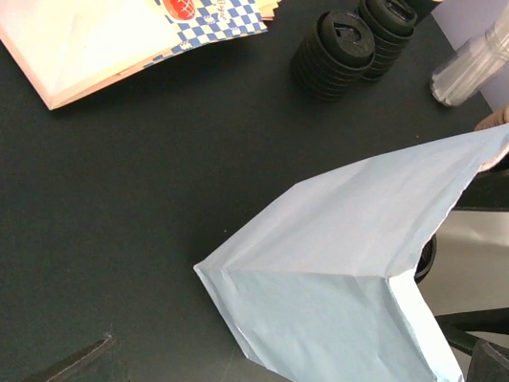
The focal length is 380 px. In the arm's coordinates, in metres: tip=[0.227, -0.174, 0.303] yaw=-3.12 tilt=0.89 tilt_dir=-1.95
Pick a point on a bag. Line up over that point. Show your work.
Bag: pixel (73, 48)
Going straight down, the gripper lands at: (163, 367)
Gap right in the picture ≈ -0.127 m
Gap up in the picture ≈ 0.297 m
Picture right, in the arm's axes = (cos(yaw), sin(yaw)) = (cos(-3.12), sin(-3.12)) = (-1.000, -0.022)
Picture up, in the arm's axes = (-sin(yaw), cos(yaw)) = (0.022, -1.000)
Move = gap right * picture right + gap up * picture up = -0.127 * (-1.000, -0.022) + 0.297 * (0.022, -1.000) = (0.134, -0.294) m
New position = tip + move = (0.227, -0.174) + (0.134, -0.294) = (0.361, -0.468) m
Length of the move = sqrt(0.134^2 + (-0.294)^2) = 0.323 m
Lined up before the move (within 0.02 m)? 0.323 >= 0.02, so no
